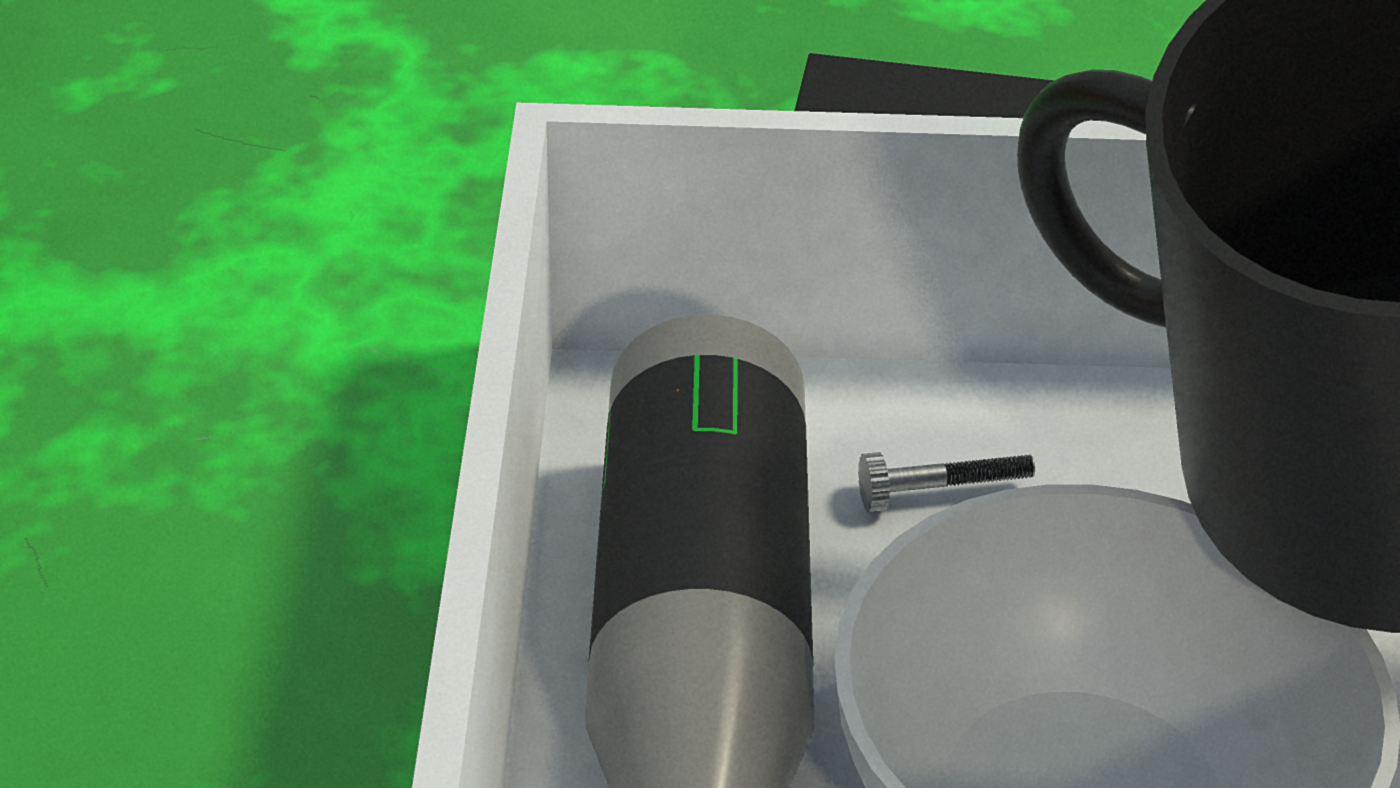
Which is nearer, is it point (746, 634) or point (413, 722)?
point (746, 634)

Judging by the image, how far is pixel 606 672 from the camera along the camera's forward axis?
0.429 metres

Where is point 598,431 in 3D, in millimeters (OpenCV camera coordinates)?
(-26, 10, 541)

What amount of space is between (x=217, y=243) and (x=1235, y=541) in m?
0.305

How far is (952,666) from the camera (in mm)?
466

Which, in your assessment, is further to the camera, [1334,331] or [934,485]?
[934,485]

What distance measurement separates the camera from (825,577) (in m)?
0.504

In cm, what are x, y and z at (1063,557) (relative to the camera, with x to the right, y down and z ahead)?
(8.1, 3.6, 47.2)

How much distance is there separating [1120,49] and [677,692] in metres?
0.354

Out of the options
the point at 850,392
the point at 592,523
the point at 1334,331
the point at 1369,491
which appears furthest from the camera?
the point at 850,392

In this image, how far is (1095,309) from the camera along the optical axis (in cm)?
55.4

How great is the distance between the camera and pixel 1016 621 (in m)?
0.473

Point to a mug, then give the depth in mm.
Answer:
(1241,334), 374 mm

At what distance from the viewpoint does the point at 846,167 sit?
52.6cm

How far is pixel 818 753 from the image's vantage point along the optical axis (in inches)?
18.23

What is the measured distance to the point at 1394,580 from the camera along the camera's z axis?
0.416 m

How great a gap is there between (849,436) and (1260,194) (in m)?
0.136

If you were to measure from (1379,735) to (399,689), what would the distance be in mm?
210
